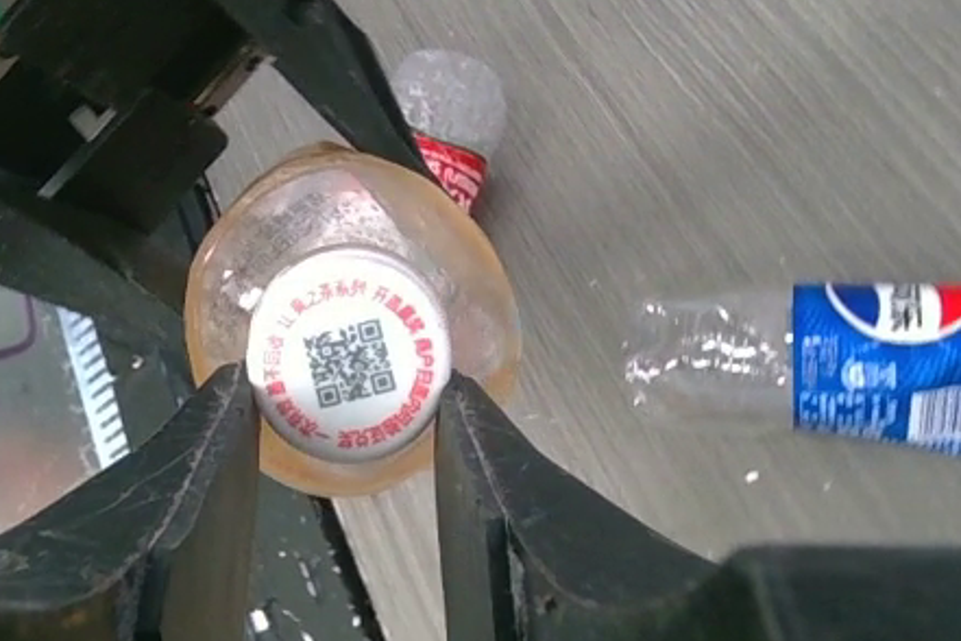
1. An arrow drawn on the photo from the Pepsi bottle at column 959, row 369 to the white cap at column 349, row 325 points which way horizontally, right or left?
left
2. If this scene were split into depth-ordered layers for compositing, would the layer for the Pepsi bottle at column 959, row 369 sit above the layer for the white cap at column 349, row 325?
no
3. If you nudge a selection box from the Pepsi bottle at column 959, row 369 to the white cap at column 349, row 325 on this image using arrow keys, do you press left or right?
left
